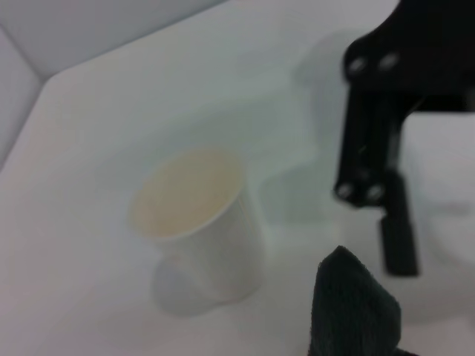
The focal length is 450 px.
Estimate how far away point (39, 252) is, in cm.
40.1
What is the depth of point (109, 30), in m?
0.647
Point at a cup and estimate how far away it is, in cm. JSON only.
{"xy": [191, 208], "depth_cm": 28.7}
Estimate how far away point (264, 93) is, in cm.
44.5
